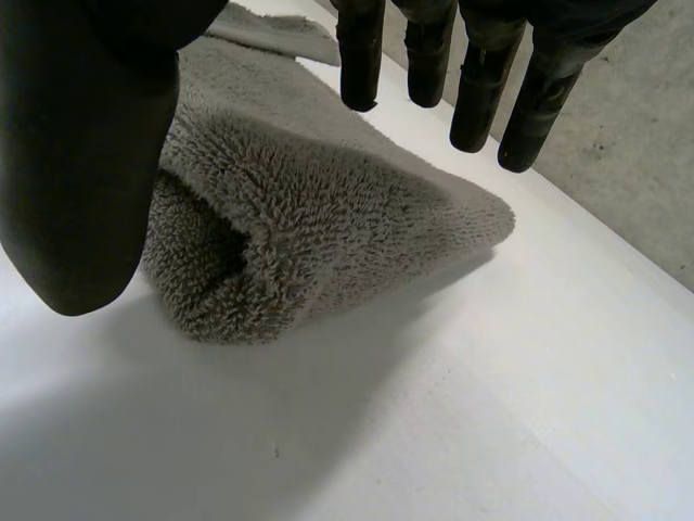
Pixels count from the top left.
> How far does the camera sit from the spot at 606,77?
22.7 inches.
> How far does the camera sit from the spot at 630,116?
22.5 inches.
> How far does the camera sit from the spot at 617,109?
22.8 inches.
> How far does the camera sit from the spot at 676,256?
22.7 inches.
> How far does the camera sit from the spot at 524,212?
17.3 inches.
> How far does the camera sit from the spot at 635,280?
18.6 inches.
